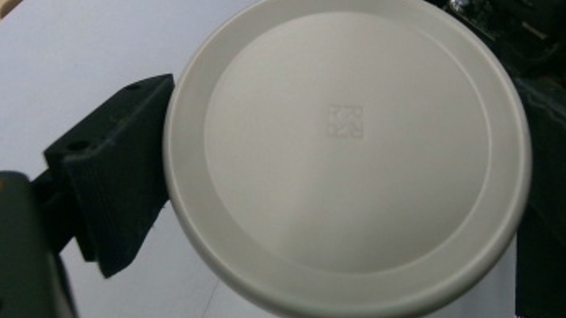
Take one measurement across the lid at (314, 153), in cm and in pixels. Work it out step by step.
True size ~ 8.1 cm
Opposite edges: (164, 153), (530, 153)
Apparent size = 530 - 164 = 366 px
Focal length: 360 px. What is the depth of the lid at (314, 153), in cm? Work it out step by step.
Distance = focal length * true size / apparent size = 360 * 8.1 / 366 = 8.0 cm
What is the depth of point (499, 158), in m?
0.079
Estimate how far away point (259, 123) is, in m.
0.083
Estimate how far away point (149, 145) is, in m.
0.079
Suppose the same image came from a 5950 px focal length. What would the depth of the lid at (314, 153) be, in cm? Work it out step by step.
Distance = focal length * true size / apparent size = 5950 * 8.1 / 366 = 131.7 cm
